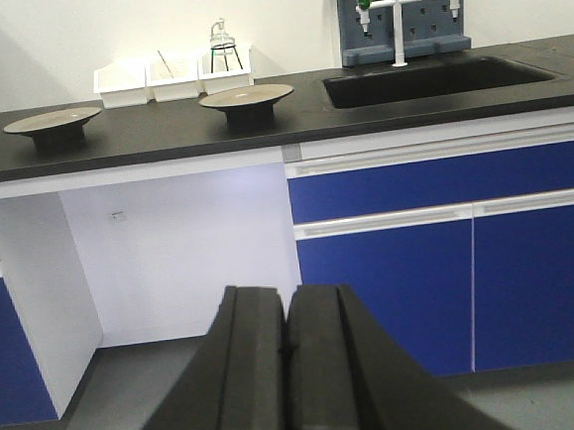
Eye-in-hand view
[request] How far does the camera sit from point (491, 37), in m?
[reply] 1.63 metres.
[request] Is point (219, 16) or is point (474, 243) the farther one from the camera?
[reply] Point (219, 16).
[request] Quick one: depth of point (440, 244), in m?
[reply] 1.10 metres.
